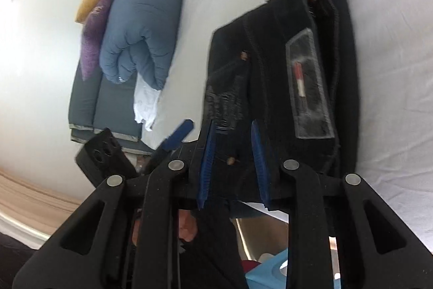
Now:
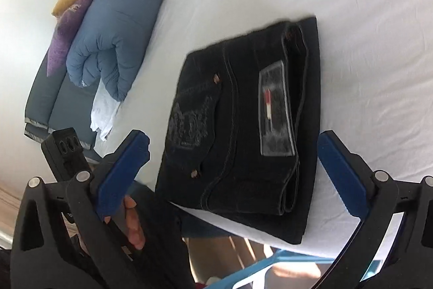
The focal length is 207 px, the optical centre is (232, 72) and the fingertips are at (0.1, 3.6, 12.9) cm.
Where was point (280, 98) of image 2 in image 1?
[311, 71]
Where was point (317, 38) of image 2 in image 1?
out of view
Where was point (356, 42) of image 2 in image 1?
out of view
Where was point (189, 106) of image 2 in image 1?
[221, 87]
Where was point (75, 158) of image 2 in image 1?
[113, 161]
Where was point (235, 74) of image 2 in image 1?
[262, 48]
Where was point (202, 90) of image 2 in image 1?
[231, 69]
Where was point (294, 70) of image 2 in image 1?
[324, 35]
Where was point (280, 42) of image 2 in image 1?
[303, 4]
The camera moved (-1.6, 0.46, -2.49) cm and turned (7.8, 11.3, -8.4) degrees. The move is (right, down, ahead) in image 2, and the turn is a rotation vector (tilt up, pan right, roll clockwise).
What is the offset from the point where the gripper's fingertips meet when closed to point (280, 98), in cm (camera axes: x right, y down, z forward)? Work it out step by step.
In image 1: (311, 71)
Lens distortion: too large to triangulate
Estimated depth ≈ 20.1 cm
Right of the camera = (x − centre x) × depth ÷ focal length = (280 − 232) × 20.1 ÷ 207 = 4.7 cm
Down from the camera = (y − centre y) × depth ÷ focal length = (98 − 72) × 20.1 ÷ 207 = 2.5 cm
Offset = (right, down, depth) − fingertips = (4.7, 2.5, 20.1) − (0.1, 3.6, 12.9) = (4.6, -1.1, 7.2) cm
If I closed now, would that point be between the fingertips? no
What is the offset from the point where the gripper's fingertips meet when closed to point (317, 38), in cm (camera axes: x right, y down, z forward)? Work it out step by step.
In image 1: out of view, so can't triangulate
Estimated depth ≈ 20.6 cm
Right of the camera ≈ 9.1 cm
Down from the camera ≈ -3.7 cm
Offset = (right, down, depth) − fingertips = (9.1, -3.7, 20.6) − (0.1, 3.6, 12.9) = (9.0, -7.3, 7.7) cm
If I closed now, would that point be between the fingertips? no
